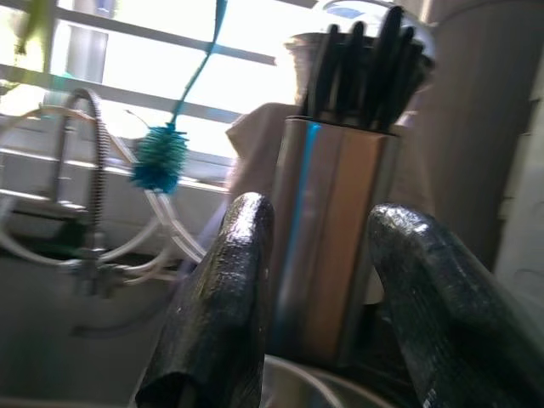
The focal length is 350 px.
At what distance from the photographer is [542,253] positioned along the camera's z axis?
0.396 meters

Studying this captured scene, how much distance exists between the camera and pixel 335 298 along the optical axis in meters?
0.335

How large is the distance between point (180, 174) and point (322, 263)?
202 millimetres

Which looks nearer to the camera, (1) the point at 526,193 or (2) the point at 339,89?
(2) the point at 339,89

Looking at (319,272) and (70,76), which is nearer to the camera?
(319,272)

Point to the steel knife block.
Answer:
[327, 246]

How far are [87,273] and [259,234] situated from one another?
14.87 inches

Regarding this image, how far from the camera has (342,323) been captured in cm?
34.0

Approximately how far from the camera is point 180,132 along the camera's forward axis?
0.420 m

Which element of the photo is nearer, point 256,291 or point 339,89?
point 256,291

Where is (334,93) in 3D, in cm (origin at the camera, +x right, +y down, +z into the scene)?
(6.3, -10.7, 34.9)

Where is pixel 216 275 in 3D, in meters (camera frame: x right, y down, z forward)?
(-0.010, 0.014, 0.062)

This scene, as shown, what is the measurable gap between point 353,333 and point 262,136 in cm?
24.8

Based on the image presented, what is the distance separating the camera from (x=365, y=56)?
0.333 metres

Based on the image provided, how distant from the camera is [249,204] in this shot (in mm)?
89

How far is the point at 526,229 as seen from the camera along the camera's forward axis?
1.380 ft

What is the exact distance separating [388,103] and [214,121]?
0.325 meters

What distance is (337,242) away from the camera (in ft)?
1.080
